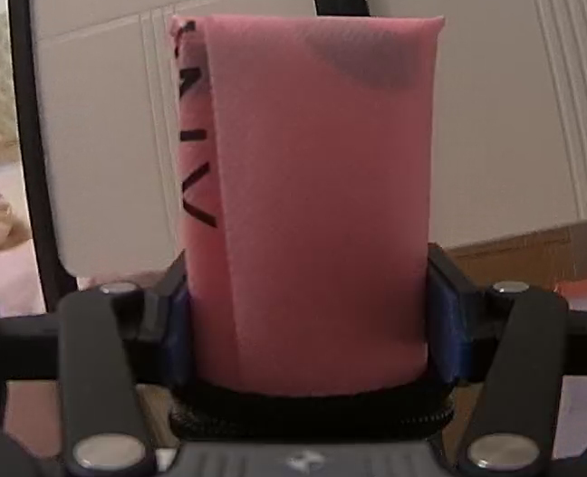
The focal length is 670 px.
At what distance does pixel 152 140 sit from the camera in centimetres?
60.3

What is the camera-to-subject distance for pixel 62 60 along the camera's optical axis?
2.039ft

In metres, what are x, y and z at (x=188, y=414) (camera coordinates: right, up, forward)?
(-0.018, -0.031, 0.114)

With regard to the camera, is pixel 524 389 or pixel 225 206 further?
pixel 225 206

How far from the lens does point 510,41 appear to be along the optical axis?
47.4 centimetres

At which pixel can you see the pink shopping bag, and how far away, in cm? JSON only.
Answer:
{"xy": [312, 199], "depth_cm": 10.6}

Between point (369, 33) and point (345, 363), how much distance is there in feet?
0.178

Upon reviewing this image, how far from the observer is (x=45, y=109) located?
0.633 meters

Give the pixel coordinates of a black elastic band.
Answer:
(307, 412)

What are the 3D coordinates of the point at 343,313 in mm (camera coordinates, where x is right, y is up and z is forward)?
(8, -12, 110)

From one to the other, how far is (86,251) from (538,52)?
45.0 cm

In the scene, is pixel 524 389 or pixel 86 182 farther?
pixel 86 182

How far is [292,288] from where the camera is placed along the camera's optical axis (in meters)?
0.109

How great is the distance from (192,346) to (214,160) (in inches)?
1.28

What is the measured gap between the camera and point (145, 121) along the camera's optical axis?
60.3 centimetres

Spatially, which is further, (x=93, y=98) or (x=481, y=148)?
(x=93, y=98)

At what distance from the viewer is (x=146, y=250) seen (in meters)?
0.619

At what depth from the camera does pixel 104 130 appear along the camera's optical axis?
0.617m
